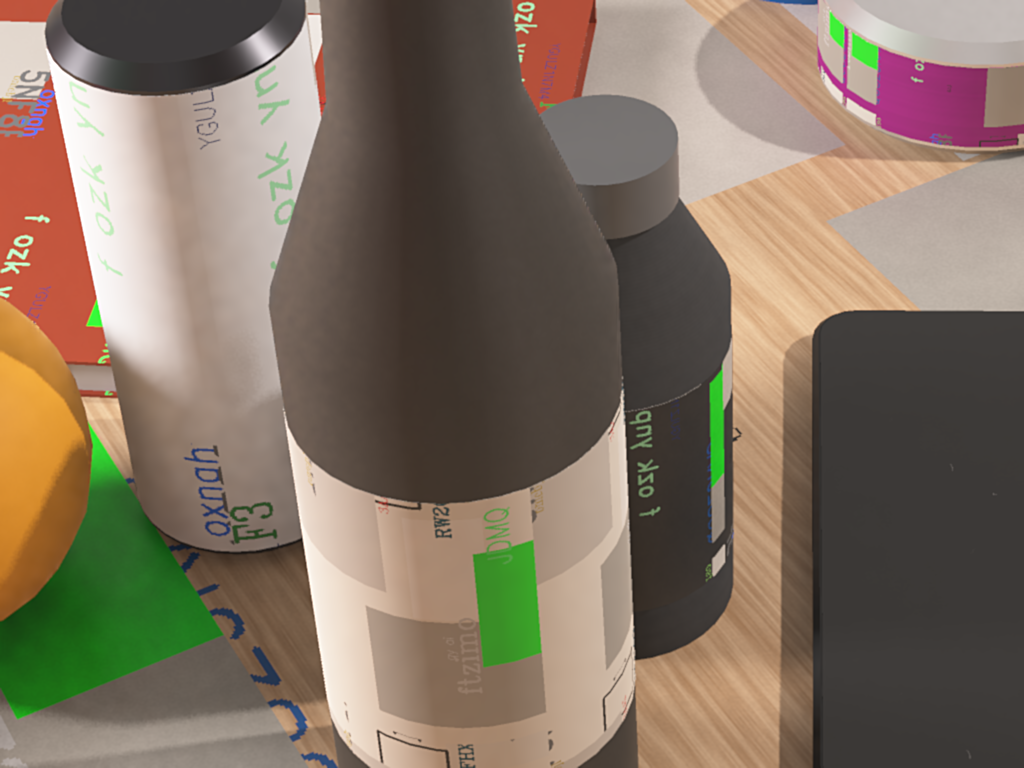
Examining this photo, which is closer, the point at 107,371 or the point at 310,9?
the point at 107,371

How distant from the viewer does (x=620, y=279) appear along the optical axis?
0.525m

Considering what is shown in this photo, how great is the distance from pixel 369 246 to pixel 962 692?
19.1 centimetres

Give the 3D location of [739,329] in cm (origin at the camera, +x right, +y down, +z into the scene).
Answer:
(5.6, -1.3, 66.5)

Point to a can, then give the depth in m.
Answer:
(192,242), 0.552 m

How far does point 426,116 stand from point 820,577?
0.203 metres

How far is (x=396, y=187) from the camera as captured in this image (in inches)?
16.87

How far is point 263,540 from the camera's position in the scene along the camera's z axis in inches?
23.91

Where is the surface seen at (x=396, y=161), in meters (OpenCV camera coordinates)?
(-0.018, -0.035, 0.427)

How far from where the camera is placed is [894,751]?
0.549 meters

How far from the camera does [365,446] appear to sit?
452 millimetres

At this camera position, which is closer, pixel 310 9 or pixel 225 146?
pixel 225 146

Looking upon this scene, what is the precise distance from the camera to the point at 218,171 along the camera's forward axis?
54.1 centimetres

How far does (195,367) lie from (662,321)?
0.350 feet

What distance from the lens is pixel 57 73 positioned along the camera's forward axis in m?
0.540

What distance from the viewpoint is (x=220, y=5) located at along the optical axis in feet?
1.779

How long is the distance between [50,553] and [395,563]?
0.135 metres

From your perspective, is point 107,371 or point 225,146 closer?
point 225,146
